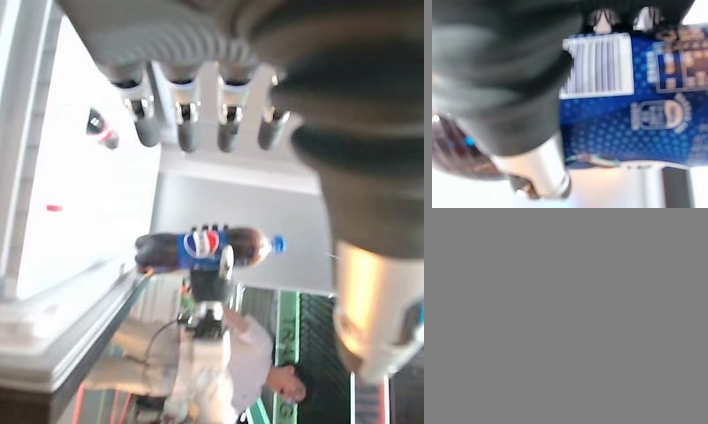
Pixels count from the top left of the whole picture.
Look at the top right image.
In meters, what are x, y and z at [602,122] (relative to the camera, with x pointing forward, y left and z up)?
(0.087, -0.014, -0.008)

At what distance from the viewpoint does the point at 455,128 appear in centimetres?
9.2

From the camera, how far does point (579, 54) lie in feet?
0.289

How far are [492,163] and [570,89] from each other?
0.159ft

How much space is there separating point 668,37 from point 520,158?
7.3 cm

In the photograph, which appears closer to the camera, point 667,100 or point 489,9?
point 489,9

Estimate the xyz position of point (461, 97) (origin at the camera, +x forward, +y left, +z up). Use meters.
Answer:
(0.058, 0.028, 0.001)

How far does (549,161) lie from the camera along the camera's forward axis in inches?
3.16

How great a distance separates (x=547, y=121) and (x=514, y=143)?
13 millimetres

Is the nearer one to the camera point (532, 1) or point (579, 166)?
point (532, 1)

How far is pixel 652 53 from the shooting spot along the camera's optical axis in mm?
83

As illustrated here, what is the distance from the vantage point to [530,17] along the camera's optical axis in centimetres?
4.9

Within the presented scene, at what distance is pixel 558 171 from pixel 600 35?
0.059m

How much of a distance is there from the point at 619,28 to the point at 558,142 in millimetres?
54

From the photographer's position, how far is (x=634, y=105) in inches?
3.26

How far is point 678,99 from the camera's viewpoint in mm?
79

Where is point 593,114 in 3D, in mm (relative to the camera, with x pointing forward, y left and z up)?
(87, -10, -4)

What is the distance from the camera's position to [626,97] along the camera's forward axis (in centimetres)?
8.4

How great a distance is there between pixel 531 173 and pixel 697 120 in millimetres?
68

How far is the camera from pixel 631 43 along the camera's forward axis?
87 millimetres
